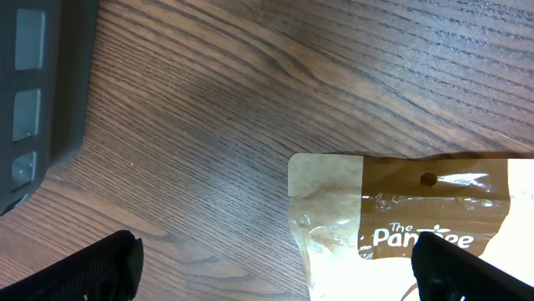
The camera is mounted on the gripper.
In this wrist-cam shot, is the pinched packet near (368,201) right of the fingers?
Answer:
yes
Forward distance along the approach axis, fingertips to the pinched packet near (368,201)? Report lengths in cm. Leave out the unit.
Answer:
5
